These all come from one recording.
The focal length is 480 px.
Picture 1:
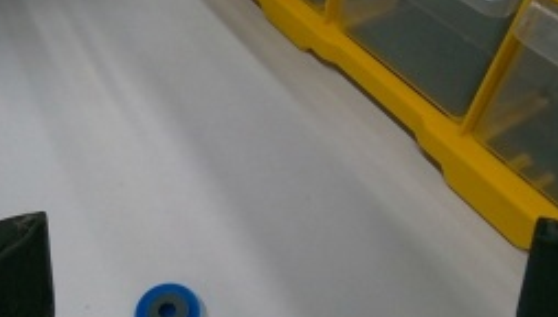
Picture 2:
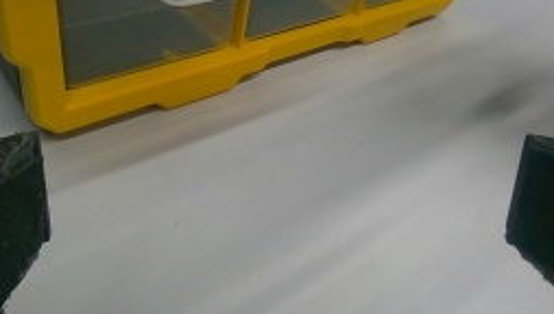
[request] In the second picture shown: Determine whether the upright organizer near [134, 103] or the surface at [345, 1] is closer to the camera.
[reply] the upright organizer near [134, 103]
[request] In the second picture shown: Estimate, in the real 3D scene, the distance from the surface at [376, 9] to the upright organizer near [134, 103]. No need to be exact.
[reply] 228 millimeters
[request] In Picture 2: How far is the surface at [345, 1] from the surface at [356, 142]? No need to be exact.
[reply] 131 millimeters
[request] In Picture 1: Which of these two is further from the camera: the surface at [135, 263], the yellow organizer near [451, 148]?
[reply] the yellow organizer near [451, 148]
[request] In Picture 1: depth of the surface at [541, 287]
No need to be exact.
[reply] 80 millimeters
